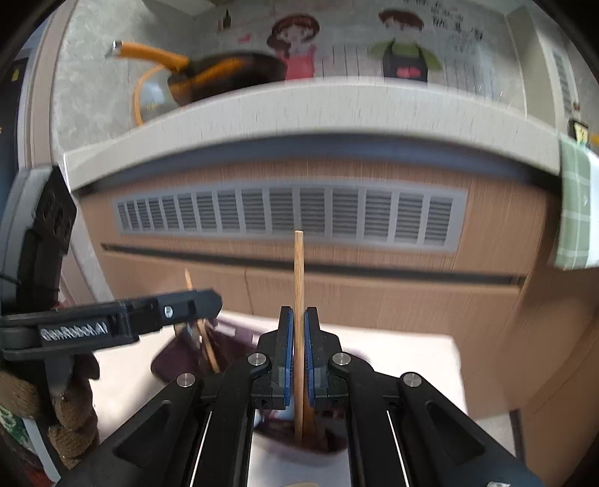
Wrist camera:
* **the surface at <446, 181>–the surface at <289, 201> distance:** 18.4 centimetres
* **the surface at <289, 201> depth from viewpoint:** 26.7 centimetres
* **the surface at <207, 135> depth value:** 22.6 centimetres
* **distant one of the surface at <136, 375>, the surface at <121, 321>:** The surface at <136, 375>
